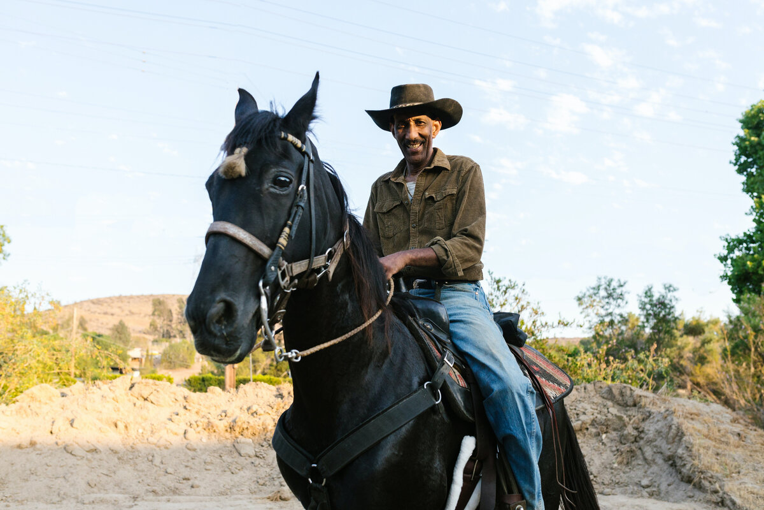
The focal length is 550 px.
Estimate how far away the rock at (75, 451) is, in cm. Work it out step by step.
Opposite edges: (65, 445), (85, 455)
Physical size ~ 37.5 cm
Size in the image = sqrt((85 - 65)**2 + (455 - 445)**2) = 22 px
Depth = focal length * physical size / size in the image = 550 * 37.5 / 22 = 937.5 cm
